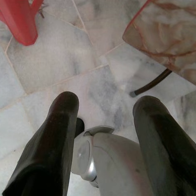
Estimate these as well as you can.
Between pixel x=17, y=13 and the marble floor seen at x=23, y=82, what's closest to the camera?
pixel x=17, y=13
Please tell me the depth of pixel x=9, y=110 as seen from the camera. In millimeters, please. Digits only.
583
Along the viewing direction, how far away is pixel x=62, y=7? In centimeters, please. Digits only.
63.7
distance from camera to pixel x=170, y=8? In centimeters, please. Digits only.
27.9
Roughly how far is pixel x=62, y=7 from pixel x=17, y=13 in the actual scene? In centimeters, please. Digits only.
25.6
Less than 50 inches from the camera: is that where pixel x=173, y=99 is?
Yep.
